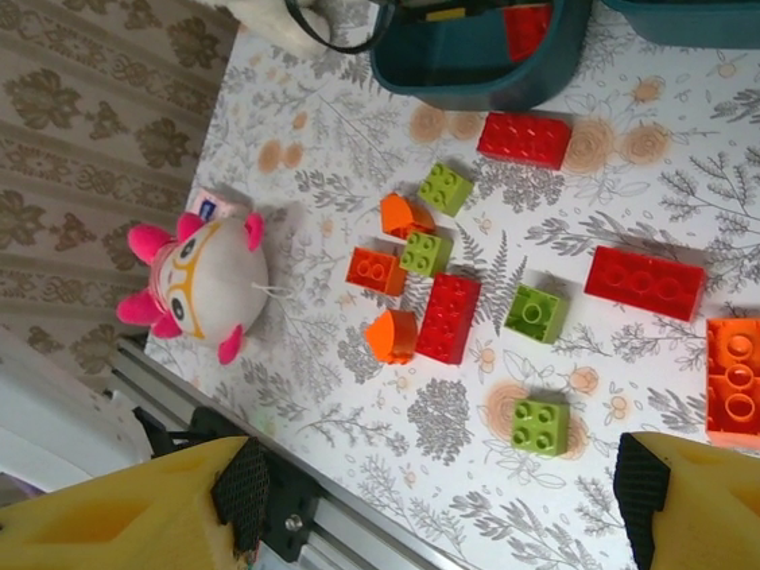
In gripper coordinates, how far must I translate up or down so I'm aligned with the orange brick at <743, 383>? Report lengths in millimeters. 104 down
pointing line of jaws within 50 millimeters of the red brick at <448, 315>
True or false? false
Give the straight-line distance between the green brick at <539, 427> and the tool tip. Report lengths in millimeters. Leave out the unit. 260
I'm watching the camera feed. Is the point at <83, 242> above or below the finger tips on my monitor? above
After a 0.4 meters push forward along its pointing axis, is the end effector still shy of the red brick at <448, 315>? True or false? false
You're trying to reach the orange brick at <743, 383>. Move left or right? right
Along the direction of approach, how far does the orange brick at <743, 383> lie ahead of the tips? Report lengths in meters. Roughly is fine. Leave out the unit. 0.15
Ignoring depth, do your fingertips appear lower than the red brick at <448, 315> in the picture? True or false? true
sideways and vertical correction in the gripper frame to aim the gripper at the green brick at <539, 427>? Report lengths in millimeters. 67 right / 167 down
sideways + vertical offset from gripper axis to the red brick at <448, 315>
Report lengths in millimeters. 10 right / 132 down
